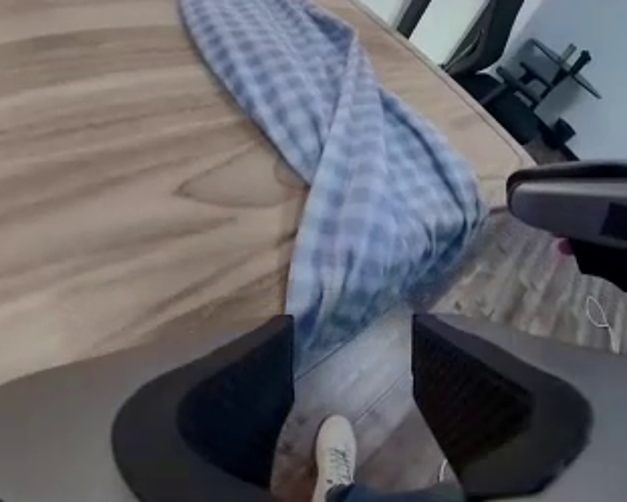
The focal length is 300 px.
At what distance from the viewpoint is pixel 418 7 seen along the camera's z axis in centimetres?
122.5

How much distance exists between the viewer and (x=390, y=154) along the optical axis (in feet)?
0.777

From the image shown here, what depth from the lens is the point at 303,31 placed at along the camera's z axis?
280 mm

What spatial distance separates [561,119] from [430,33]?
1640 mm

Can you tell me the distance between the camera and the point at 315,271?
15.8 cm

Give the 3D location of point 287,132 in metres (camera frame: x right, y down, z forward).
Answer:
(-0.020, -0.085, 0.209)

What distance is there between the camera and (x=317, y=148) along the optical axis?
0.204 metres

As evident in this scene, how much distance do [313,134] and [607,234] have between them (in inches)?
7.73

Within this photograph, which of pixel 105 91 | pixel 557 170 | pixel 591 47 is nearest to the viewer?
pixel 557 170

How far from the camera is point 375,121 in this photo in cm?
22.6

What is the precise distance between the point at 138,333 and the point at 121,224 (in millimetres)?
57

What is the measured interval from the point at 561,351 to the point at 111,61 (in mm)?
311

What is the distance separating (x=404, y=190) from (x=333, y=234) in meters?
0.092

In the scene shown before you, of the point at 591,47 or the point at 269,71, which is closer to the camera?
the point at 269,71

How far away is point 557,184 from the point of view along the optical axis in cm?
13.5

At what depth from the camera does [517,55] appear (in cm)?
195.2

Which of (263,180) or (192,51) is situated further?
(192,51)

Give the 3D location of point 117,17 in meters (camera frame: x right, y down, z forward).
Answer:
(-0.202, -0.211, 0.218)

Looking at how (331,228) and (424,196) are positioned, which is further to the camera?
(424,196)

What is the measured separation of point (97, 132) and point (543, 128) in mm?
3267

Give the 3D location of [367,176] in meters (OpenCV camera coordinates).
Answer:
(0.035, -0.048, 0.192)

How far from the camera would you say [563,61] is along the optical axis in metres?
1.637

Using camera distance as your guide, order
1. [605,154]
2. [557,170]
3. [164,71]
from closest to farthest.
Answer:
[557,170] → [164,71] → [605,154]
